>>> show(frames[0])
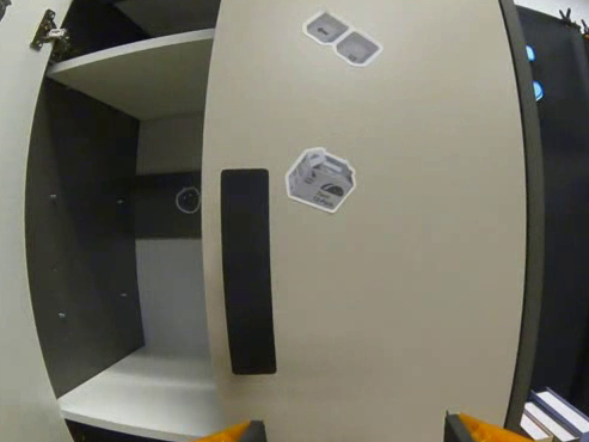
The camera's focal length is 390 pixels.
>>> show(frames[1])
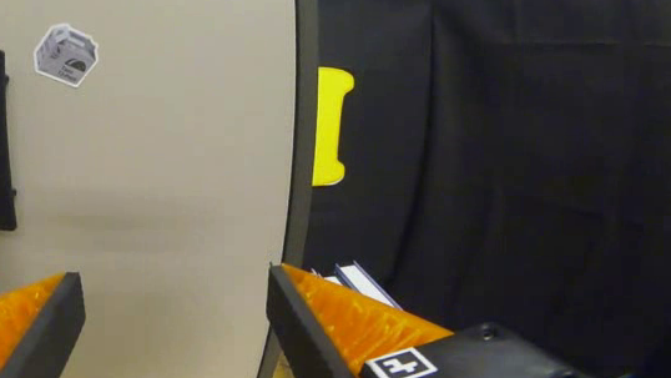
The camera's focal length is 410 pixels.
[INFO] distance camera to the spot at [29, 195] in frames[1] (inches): 8.9
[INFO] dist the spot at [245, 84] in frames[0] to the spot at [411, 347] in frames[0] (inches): 10.5
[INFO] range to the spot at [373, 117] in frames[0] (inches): 10.8
